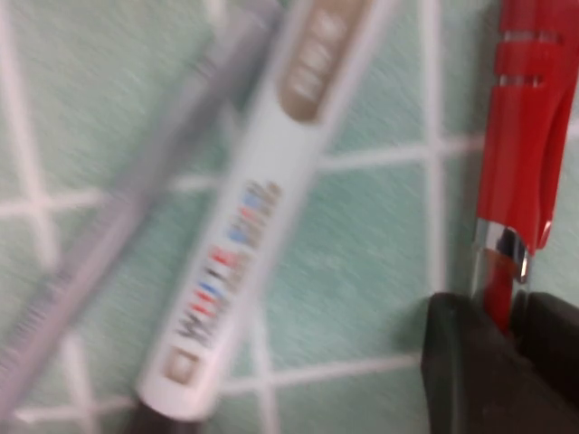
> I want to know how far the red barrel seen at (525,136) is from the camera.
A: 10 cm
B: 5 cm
A: 10 cm
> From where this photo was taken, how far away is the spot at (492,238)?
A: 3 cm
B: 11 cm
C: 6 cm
B: 11 cm
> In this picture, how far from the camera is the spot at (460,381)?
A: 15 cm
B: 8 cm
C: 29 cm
B: 8 cm
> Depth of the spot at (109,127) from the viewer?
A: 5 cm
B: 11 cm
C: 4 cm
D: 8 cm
B: 11 cm
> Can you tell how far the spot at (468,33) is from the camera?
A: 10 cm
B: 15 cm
A: 10 cm
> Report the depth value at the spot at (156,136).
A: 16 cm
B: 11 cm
B: 11 cm
